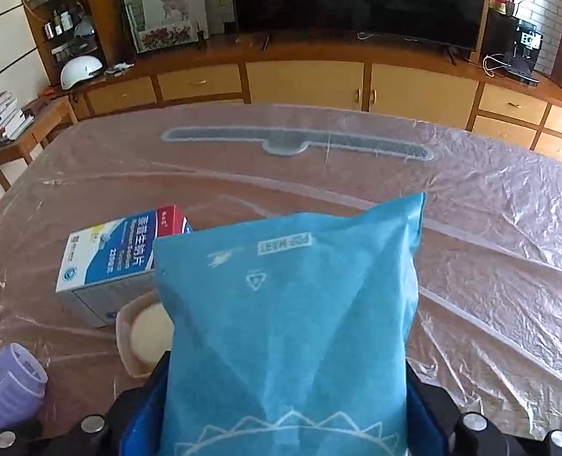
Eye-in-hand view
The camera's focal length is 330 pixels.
The z-distance from the camera to the blue fabric bag located at <287, 360> is 3.0 inches.
Looking at the spot at <349, 41> and the spot at <220, 404>, what sits nearer the lens is the spot at <220, 404>.
Between the spot at <72, 274> and the spot at <350, 276>, the nearer to the camera turns out to be the spot at <350, 276>.
The range from the camera to the spot at <354, 88> is 57.1 inches.
The photo places the spot at <524, 328> at a depth of 6.3 inches.
From the viewpoint of this photo, the spot at <543, 313> is 6.5 inches away.
